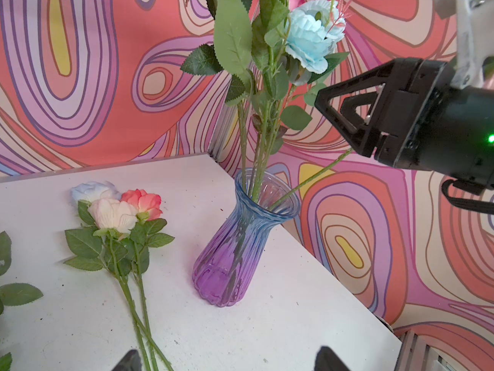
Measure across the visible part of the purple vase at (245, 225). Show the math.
Actual size: about 22.4 cm
Opposite edges: (200, 295), (277, 178)
Size in the image = sqrt((277 - 200)^2 + (295 - 178)^2) = 140 px
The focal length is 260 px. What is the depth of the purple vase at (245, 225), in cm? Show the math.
Depth = focal length * actual size / size in the image = 260 * 22.4 / 140 = 41.6 cm
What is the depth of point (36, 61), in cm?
43.8
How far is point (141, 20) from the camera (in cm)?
50.8
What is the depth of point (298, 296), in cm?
55.3
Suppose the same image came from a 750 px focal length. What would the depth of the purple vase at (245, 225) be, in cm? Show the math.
Depth = focal length * actual size / size in the image = 750 * 22.4 / 140 = 120.0 cm
